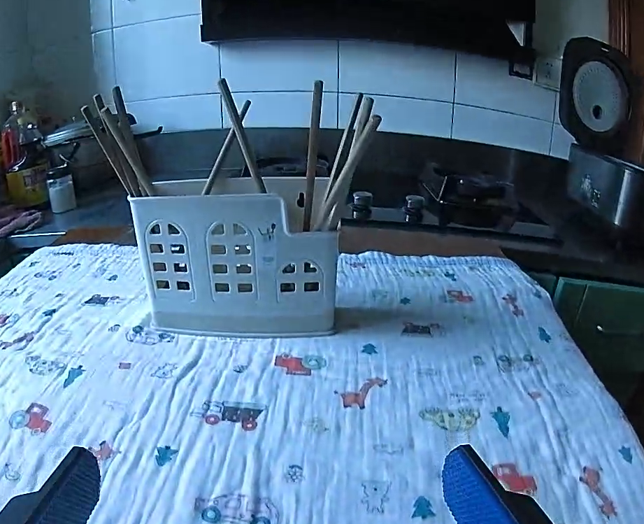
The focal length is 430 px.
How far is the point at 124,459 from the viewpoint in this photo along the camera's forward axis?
0.260 meters

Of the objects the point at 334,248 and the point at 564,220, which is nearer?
the point at 334,248

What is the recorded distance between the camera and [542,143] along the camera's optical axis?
1.179 m

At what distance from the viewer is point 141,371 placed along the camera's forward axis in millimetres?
353

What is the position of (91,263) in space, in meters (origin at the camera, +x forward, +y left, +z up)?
(0.582, 0.343, 0.007)

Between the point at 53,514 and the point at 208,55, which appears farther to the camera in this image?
the point at 208,55

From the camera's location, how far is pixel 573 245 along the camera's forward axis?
31.76 inches

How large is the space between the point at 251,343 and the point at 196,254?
101 millimetres

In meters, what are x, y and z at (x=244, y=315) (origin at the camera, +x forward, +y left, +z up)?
(0.411, 0.075, -0.051)

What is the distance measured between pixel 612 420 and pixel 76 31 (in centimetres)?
154.1

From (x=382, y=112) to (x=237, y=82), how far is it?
41.8 cm

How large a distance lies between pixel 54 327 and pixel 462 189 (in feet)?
2.819

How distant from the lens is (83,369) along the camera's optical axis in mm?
348

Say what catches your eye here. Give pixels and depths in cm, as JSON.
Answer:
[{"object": "printed cloth", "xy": [269, 485], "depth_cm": 25.4}, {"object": "holder", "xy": [240, 268], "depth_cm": 39.3}]

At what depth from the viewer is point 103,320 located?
43.8 cm

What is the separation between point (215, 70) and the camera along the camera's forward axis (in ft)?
3.730

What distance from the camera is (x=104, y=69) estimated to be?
3.682 ft

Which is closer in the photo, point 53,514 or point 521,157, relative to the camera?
point 53,514
